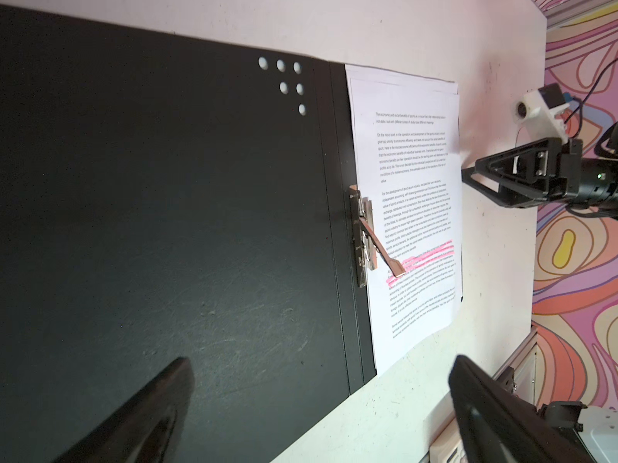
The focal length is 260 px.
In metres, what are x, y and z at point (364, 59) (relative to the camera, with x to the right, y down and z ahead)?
(0.055, -0.159, 0.252)

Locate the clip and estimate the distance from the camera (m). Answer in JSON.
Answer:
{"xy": [361, 236], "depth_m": 0.264}

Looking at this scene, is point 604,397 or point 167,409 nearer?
point 167,409

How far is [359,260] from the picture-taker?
0.877 ft

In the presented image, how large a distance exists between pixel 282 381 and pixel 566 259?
0.773 meters

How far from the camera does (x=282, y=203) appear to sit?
0.695 feet

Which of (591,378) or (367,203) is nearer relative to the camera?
(367,203)

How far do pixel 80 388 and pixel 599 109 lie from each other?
3.074ft

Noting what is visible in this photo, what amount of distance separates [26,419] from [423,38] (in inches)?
17.63

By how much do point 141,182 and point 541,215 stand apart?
0.855 metres

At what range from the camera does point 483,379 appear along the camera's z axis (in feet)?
0.257

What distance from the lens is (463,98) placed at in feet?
1.212

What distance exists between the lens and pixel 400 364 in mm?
328

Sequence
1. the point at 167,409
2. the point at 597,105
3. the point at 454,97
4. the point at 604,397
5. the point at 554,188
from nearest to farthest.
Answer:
the point at 167,409
the point at 554,188
the point at 454,97
the point at 597,105
the point at 604,397

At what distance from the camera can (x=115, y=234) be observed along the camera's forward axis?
0.497 feet

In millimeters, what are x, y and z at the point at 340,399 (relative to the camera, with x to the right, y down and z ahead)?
(33, 162, 268)

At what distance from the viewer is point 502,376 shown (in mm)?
543

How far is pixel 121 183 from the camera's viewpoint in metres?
0.151
